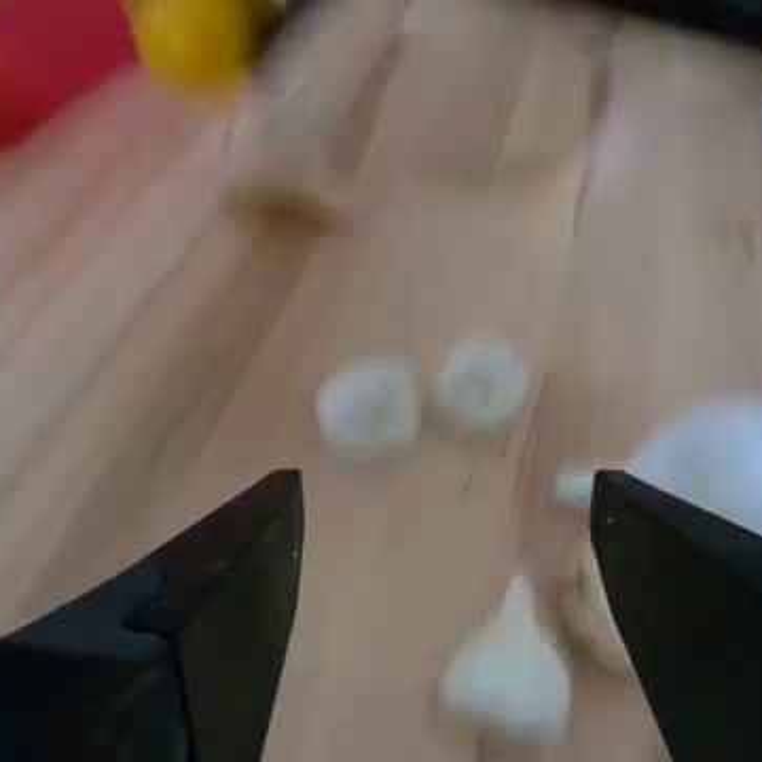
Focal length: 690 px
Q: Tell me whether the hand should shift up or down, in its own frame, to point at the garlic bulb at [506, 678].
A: down
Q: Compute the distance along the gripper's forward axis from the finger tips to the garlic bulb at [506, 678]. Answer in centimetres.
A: ~4.8 cm
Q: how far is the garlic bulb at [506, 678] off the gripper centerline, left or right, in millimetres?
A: right 20 mm
